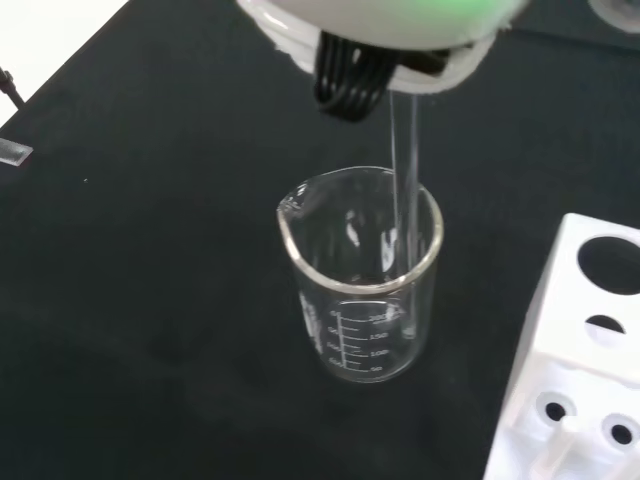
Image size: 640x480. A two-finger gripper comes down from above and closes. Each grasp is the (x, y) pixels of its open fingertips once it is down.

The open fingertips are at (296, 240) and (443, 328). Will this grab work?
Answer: No

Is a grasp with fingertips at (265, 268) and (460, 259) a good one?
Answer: Yes

